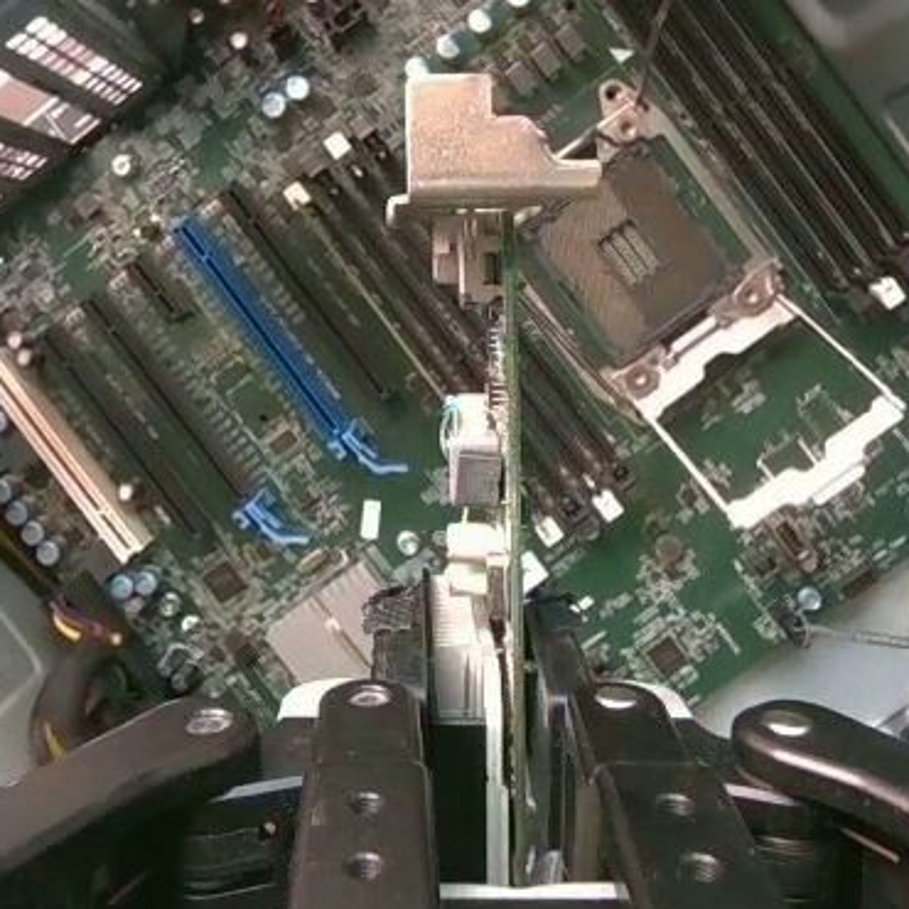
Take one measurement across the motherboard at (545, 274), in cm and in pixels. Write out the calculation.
Physical span ≈ 30.5 cm
Edges: (122, 604), (819, 61)
Apparent span = √((819 − 122)² + (604 − 61)²) = 884 px
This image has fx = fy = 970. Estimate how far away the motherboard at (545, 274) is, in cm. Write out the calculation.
Depth = focal length × physical span ÷ apparent span = 970 × 30.5 ÷ 884 = 33.5 cm
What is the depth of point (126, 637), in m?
0.327
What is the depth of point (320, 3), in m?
0.324
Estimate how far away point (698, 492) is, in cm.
33.4
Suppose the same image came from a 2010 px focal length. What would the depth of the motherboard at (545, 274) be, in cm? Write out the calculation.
Depth = focal length × physical span ÷ apparent span = 2010 × 30.5 ÷ 884 = 69.3 cm
